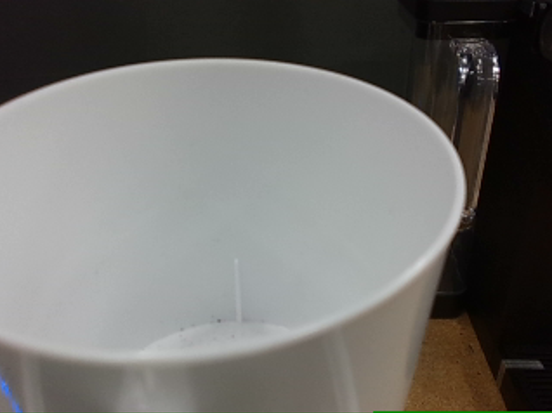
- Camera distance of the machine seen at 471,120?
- 0.403 m or so.
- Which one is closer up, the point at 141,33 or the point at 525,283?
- the point at 525,283
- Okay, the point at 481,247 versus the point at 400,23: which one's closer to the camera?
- The point at 481,247, it seems.
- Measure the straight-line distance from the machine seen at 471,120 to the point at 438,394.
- Estimated: 0.233 m.
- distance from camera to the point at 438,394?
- Close to 0.456 m.
